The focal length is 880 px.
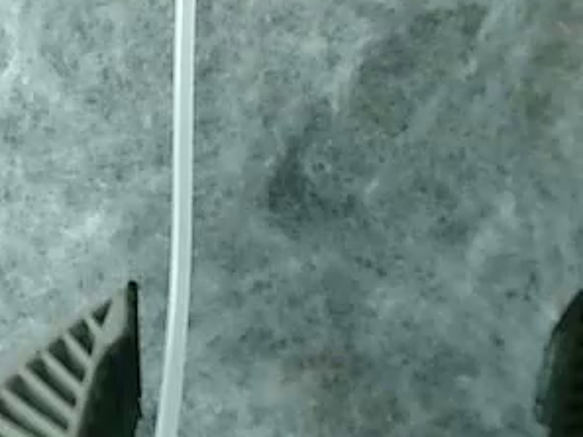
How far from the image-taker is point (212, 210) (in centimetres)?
13.1

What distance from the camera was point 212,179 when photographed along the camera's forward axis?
0.13m

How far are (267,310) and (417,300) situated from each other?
0.85 inches

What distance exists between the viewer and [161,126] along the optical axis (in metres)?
0.13

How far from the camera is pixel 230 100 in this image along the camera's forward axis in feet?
0.43

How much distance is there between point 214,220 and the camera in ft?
0.43

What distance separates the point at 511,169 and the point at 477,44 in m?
0.02

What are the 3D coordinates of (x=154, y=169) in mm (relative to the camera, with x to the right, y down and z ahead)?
(-21, -7, 132)

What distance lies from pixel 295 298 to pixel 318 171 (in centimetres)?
1.9

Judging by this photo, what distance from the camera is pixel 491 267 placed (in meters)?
0.13

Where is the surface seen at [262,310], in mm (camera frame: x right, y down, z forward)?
(-4, 14, 130)

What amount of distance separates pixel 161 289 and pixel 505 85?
5.8cm

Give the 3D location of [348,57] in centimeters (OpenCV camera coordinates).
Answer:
(0.8, -2.3, 13.0)

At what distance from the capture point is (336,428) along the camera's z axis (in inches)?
5.10

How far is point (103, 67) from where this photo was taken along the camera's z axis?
13.3 centimetres

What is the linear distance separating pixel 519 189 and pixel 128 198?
57 millimetres

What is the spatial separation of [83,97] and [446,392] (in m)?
0.07

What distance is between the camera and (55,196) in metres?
0.13
